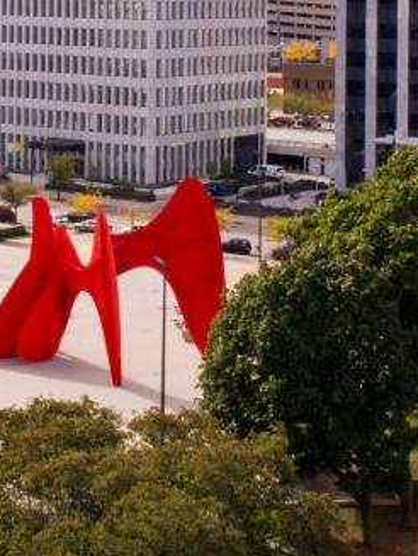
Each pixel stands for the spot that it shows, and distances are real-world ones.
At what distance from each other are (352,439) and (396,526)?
670 centimetres

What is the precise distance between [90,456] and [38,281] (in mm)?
32501

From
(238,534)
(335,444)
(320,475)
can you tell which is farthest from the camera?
(320,475)

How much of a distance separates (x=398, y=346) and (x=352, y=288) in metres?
2.22

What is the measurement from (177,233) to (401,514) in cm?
1945

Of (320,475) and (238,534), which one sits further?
(320,475)

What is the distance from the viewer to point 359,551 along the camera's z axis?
48.7m

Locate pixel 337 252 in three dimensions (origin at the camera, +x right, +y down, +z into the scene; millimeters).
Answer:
(4080, -815, 49257)

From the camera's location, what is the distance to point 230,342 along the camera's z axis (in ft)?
159

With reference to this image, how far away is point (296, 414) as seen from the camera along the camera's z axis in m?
46.0

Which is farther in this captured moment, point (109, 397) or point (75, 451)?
point (109, 397)

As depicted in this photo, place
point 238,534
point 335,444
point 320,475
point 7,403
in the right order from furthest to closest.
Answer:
1. point 7,403
2. point 320,475
3. point 335,444
4. point 238,534

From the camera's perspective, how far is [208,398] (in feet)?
159

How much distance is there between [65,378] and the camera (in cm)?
6955

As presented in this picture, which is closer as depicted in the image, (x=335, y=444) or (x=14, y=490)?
(x=14, y=490)

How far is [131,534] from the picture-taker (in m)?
35.8

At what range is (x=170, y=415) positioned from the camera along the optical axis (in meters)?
44.0

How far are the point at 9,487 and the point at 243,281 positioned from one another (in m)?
13.1

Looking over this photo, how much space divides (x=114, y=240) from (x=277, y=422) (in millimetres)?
23103

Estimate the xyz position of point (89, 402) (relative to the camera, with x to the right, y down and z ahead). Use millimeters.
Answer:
(-3368, 3477, 43602)

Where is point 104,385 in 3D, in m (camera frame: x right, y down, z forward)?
(-4.62, 4.72, 68.54)

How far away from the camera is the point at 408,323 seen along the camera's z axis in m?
51.0

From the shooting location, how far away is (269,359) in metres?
46.9
